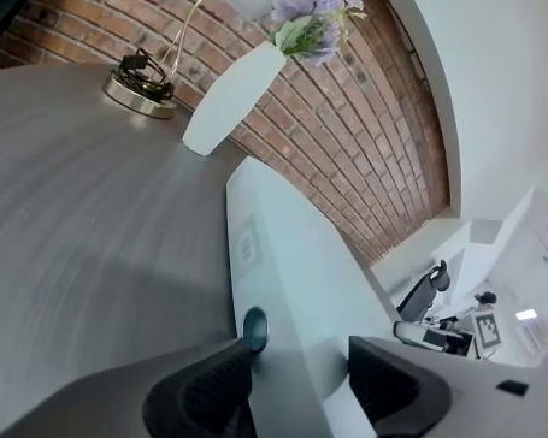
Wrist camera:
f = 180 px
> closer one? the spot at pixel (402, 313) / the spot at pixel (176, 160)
The spot at pixel (176, 160).
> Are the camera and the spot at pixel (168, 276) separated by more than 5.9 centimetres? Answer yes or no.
Yes.
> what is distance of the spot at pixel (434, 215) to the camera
100.8 centimetres.
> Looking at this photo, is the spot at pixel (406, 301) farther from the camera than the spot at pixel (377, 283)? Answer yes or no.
Yes.
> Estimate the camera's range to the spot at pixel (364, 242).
102.9 centimetres.
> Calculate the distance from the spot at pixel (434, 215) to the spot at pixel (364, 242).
60.1 centimetres.
